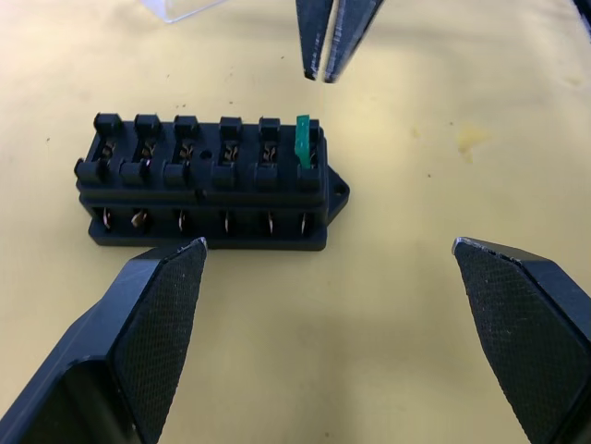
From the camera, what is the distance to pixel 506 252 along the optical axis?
84 millimetres

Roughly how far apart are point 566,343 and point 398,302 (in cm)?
7.3

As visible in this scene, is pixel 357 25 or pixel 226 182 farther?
pixel 226 182

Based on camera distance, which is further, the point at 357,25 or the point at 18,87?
the point at 18,87

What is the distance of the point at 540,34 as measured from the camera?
0.728ft

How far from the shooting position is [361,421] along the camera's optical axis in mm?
113

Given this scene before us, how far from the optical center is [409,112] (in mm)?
184

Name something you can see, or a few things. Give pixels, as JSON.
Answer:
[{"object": "clear cover", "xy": [180, 8]}]

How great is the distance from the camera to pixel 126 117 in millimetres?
180

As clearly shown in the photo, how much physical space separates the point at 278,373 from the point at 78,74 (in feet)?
0.62

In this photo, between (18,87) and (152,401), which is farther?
(18,87)

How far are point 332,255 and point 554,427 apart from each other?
0.09 metres

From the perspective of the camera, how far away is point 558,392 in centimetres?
6.3

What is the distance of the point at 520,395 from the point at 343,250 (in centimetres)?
8.1

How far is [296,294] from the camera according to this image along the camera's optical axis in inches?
5.34

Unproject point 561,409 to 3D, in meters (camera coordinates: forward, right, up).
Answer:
(0.062, 0.046, -0.032)

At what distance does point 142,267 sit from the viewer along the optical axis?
2.90 inches

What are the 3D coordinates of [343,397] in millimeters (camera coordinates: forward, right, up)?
(117, 16, -57)
